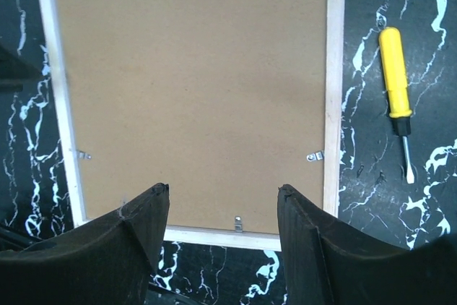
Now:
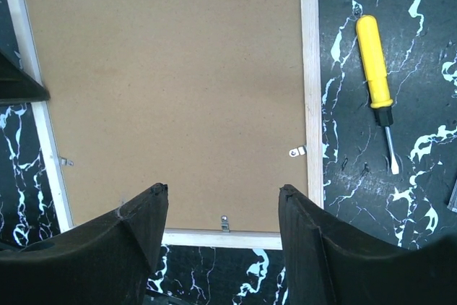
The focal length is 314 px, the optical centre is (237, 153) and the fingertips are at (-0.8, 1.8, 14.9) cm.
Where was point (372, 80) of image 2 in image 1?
[392, 90]
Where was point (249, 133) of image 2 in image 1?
[268, 136]
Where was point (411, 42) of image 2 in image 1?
[432, 55]
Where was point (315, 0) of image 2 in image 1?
[342, 10]
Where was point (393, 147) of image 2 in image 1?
[410, 157]
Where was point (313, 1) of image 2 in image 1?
[339, 11]
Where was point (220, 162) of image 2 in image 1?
[237, 163]
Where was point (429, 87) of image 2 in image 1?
[448, 100]
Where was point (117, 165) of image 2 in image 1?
[134, 161]
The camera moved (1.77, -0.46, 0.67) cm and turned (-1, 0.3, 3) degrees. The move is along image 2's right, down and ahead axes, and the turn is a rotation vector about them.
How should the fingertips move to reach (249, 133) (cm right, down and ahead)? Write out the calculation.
Same point in image 1: (268, 136)
Lens distortion: small
With the camera's turn undone = (268, 136) rotated by (1, -0.3, -3) degrees = (265, 129)
Shift in x = 265 - 249 = 16 px
Pixels from centre = 265 - 237 = 28 px
Depth = (focal length × move right - pixels from centre × move ahead) / shift = (314 × 1.77 - 28 × 0.67) / 16 = (555.78 - 18.76) / 16 = 537.02 / 16 = 33.6 cm
Right of the camera = (x - centre x) × depth / focal length = (249 - 237) × 33.6 / 314 = 1.3 cm
Down from the camera = (y - centre y) × depth / focal length = (133 - 153) × 33.6 / 314 = -2.1 cm
From the fingertips = (right, down, depth) - fingertips = (1.3, -2.1, 33.6) - (-0.8, 1.8, 14.9) = (2.1, -3.9, 18.7) cm
Between the fingers? no
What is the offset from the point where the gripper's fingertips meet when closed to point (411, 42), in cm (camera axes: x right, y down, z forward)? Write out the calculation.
Same point in image 1: (432, 55)
Lens distortion: small, but the point shifts too little to triangulate reliably
Estimated depth ≈ 27.9 cm
Right of the camera ≈ 15.6 cm
Down from the camera ≈ -10.0 cm
From the fingertips = (right, down, depth) - fingertips = (15.6, -10.0, 27.9) - (-0.8, 1.8, 14.9) = (16.4, -11.8, 13.0) cm
Between the fingers? no
